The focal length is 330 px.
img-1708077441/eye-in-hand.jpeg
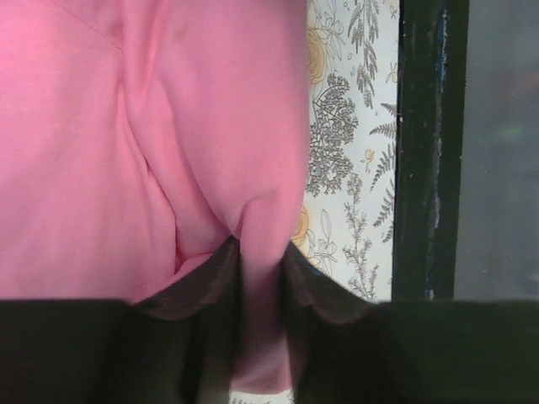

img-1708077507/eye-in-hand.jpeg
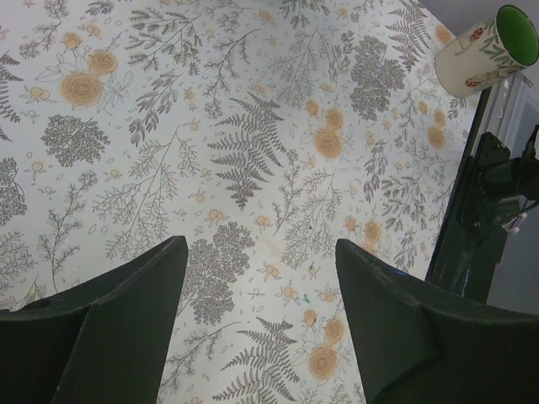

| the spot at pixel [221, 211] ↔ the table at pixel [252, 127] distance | 120 millimetres |
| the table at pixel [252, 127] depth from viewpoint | 430 millimetres |
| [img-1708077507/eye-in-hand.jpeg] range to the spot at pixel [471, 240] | 544 millimetres |
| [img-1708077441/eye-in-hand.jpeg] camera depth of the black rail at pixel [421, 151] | 301 millimetres |
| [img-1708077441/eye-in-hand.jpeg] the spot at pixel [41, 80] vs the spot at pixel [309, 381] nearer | The spot at pixel [309, 381] |
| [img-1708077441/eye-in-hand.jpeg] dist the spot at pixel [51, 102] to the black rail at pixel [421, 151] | 288 millimetres |
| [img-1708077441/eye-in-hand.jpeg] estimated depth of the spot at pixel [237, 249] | 125 millimetres |
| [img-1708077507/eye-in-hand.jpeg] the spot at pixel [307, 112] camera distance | 467 millimetres |
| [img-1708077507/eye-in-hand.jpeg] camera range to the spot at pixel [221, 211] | 395 millimetres |
